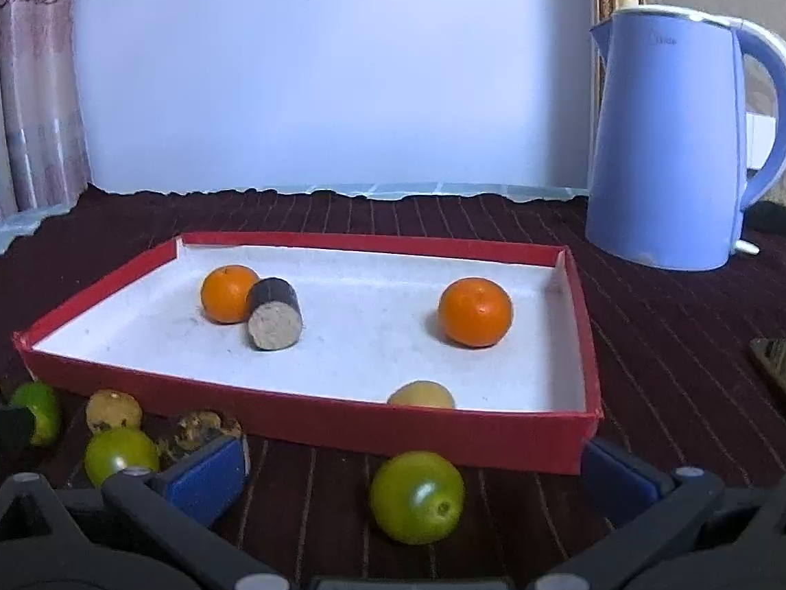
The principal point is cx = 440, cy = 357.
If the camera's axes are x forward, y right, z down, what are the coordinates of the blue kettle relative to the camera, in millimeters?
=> 373, 227, -157
